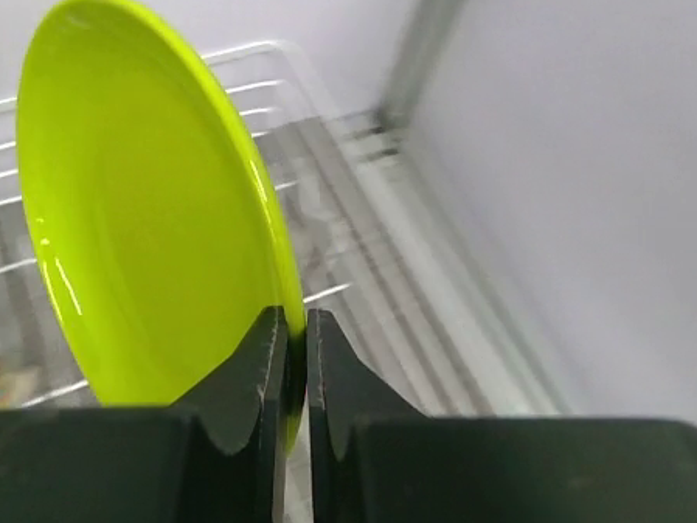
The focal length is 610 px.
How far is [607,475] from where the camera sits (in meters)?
0.033

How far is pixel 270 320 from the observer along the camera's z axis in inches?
5.20

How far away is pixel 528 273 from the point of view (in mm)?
563

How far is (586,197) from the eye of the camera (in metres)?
0.472

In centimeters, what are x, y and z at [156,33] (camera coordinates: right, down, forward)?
(-4.5, -5.3, 13.8)

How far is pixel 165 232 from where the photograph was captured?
0.189m

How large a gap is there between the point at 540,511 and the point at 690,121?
412 millimetres

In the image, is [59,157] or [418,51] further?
[418,51]

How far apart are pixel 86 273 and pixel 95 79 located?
79 mm

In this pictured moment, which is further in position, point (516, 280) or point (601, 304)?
point (516, 280)

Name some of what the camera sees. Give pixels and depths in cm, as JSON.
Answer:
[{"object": "lime green plate", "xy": [145, 207], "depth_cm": 19.3}]

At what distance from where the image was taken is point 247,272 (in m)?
0.165

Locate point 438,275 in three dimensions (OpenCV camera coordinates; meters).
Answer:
(0.082, 0.013, 0.569)

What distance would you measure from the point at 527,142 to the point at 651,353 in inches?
7.44

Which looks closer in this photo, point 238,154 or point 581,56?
point 238,154

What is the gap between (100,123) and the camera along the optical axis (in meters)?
0.191

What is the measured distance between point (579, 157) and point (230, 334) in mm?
369

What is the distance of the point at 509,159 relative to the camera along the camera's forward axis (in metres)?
0.534
